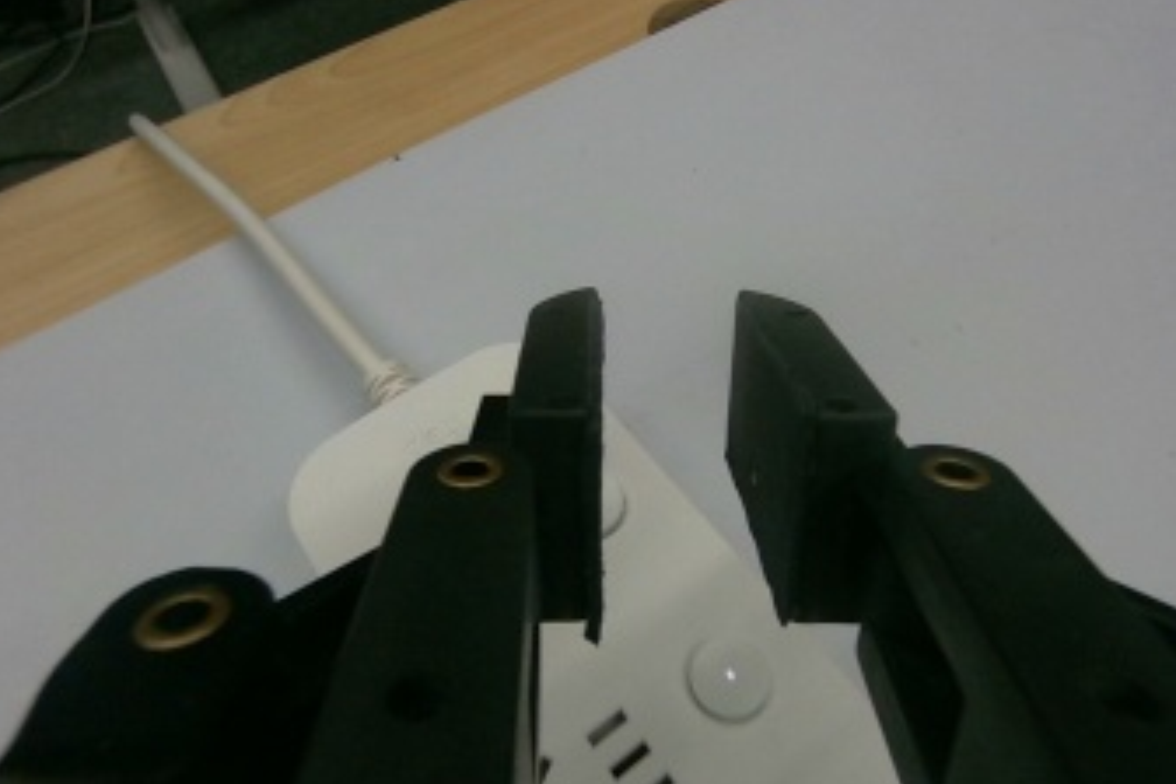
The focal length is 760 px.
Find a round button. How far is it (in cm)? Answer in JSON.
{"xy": [729, 677], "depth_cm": 13.5}
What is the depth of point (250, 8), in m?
1.426
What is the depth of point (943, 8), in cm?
29.9
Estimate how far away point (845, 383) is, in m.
0.084
